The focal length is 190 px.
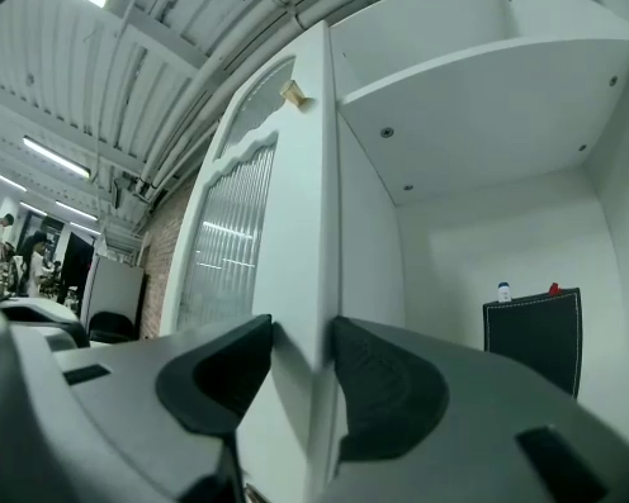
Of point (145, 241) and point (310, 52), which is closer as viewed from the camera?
point (310, 52)

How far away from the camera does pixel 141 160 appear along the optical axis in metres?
1.87

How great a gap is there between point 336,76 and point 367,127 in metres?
0.07

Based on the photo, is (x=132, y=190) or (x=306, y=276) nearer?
(x=306, y=276)

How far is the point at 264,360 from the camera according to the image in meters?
0.09

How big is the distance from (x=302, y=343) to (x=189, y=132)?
1685 mm

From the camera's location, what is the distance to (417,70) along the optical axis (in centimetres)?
11.5

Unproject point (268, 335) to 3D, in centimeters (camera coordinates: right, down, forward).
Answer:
(-2.4, 4.4, 9.6)

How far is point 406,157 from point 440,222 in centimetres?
14.0

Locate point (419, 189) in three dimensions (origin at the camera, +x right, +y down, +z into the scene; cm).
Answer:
(17.2, -9.7, 28.0)

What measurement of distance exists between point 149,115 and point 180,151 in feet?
2.29

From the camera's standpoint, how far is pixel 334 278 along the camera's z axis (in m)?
0.12

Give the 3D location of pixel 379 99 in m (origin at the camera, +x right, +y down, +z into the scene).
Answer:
(0.066, -0.145, 0.147)

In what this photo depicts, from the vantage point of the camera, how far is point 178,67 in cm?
73.5

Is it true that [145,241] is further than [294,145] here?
Yes

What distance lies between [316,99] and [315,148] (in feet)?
0.21

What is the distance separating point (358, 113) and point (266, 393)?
250 mm

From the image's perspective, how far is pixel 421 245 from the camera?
30.4cm

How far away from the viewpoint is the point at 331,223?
11.8 cm

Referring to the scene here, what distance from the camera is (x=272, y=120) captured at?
0.18m

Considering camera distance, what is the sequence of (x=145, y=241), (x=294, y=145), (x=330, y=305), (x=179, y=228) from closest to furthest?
(x=330, y=305)
(x=294, y=145)
(x=179, y=228)
(x=145, y=241)

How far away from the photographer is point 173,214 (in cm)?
163.0

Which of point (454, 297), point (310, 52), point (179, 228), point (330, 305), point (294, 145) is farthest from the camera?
point (179, 228)
